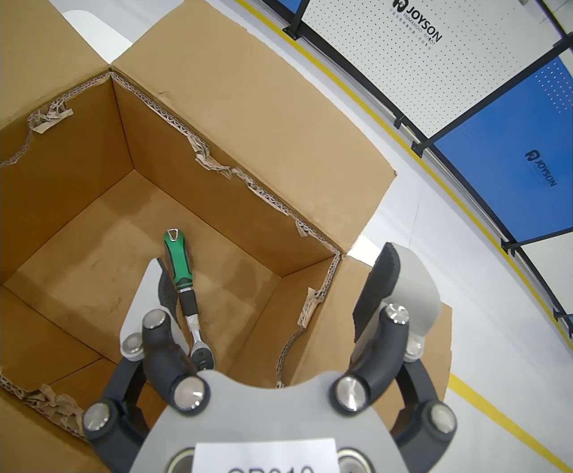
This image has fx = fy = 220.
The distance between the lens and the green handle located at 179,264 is 29 cm.
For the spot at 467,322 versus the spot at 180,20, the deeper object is the spot at 467,322.
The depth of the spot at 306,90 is 23 cm.
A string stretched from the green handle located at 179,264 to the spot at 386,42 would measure 211 cm.
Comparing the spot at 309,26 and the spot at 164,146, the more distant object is the spot at 309,26.
